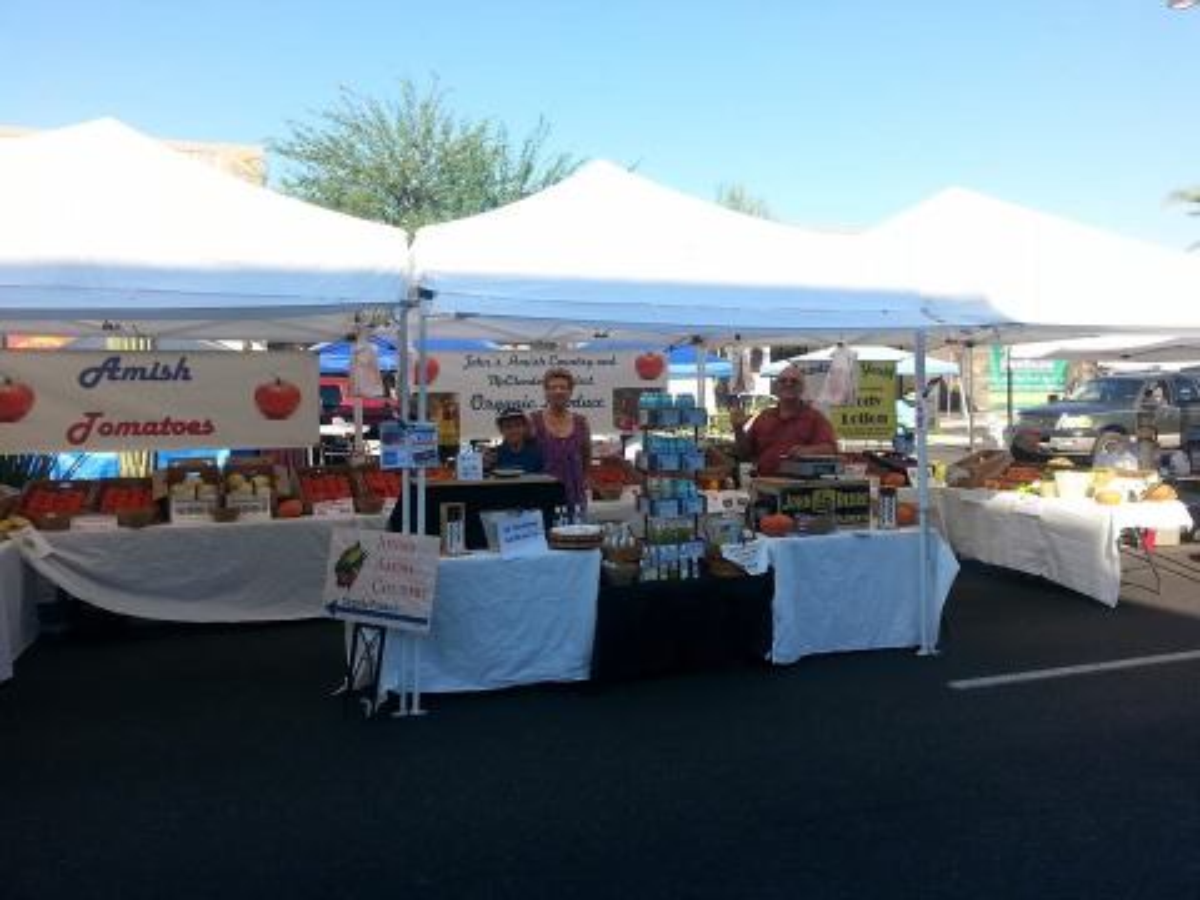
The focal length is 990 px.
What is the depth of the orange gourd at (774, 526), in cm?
577.0
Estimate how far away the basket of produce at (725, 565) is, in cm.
548.8
